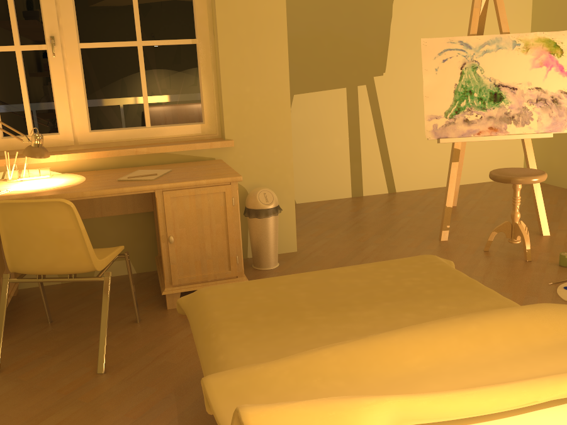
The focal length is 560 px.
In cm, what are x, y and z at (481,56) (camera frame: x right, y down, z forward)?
(141, -111, 397)

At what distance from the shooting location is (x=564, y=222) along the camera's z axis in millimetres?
4380

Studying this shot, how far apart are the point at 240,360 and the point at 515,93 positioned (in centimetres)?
317

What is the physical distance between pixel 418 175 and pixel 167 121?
2967mm

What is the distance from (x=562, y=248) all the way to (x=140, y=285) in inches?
111

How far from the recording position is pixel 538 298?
3.04 m

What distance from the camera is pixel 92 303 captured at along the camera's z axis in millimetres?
3265

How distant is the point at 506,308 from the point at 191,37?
267 cm

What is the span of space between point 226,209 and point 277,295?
1018 mm

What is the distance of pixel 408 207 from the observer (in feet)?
16.7

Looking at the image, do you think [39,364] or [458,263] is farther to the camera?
[458,263]

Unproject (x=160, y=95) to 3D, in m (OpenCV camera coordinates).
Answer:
(-0.81, -0.77, 3.65)

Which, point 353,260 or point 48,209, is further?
point 353,260

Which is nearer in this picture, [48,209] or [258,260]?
[48,209]

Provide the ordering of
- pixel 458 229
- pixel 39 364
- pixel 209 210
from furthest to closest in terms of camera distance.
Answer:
pixel 458 229, pixel 209 210, pixel 39 364

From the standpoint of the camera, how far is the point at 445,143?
5.73m

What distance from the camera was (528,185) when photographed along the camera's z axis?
5.72m

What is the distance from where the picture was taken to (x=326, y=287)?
2222mm

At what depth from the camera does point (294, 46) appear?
5073mm

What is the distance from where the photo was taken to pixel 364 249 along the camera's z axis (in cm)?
397

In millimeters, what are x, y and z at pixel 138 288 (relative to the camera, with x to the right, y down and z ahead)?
(-900, 473, 3453)

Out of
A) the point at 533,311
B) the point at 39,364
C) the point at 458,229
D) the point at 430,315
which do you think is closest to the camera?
the point at 533,311

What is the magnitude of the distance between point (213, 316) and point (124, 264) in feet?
6.10
